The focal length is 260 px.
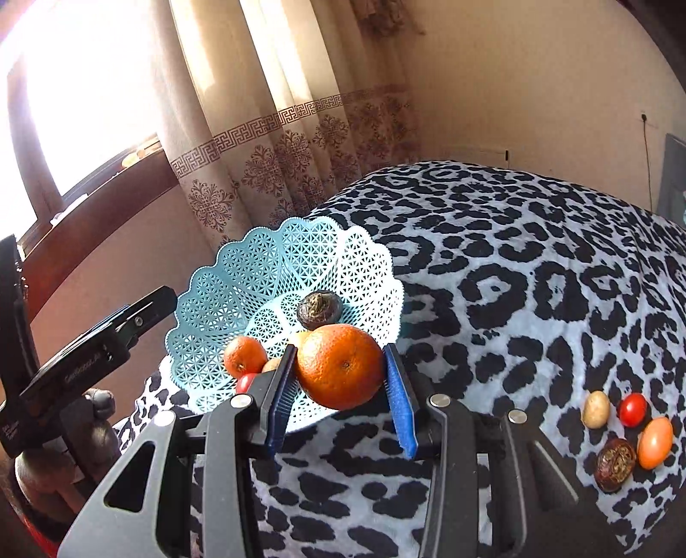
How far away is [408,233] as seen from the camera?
0.314 meters

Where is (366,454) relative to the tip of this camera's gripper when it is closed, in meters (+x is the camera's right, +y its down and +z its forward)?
(0.017, 0.084, 0.028)

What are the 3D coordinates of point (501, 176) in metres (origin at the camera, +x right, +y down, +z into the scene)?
(0.274, -0.182, 0.364)

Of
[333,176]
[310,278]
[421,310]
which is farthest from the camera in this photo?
[333,176]

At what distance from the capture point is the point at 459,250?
274 millimetres

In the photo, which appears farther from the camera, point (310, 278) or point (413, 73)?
point (413, 73)

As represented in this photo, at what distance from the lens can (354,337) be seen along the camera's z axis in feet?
0.354

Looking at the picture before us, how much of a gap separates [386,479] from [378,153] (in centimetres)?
133.9

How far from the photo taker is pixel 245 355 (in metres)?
0.203

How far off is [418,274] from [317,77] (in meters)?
0.889

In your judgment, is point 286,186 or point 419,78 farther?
point 419,78

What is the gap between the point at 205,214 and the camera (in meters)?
0.578

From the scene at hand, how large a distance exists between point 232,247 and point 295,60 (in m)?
0.788

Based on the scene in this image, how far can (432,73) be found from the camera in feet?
3.588

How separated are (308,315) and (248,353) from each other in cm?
6.2

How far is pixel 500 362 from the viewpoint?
176mm

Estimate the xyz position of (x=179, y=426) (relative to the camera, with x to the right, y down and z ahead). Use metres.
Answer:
(-0.049, 0.043, 0.061)

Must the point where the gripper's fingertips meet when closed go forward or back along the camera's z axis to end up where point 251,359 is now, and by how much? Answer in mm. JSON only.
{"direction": "forward", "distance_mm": 75}

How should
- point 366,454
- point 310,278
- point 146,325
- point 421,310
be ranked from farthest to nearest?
point 310,278 > point 421,310 > point 366,454 > point 146,325

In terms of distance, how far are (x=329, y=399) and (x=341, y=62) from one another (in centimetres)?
119.5

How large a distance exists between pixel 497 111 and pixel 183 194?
1.549 meters

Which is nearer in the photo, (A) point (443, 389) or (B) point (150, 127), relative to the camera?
(A) point (443, 389)

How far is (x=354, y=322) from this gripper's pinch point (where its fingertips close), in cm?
11.2

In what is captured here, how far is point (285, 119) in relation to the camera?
675mm

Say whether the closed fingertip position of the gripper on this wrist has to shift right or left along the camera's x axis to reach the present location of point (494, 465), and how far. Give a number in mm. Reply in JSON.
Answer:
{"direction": "right", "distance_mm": 45}

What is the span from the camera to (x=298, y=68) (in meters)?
0.655

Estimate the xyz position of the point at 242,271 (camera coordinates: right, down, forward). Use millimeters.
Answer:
(-111, -14, 285)
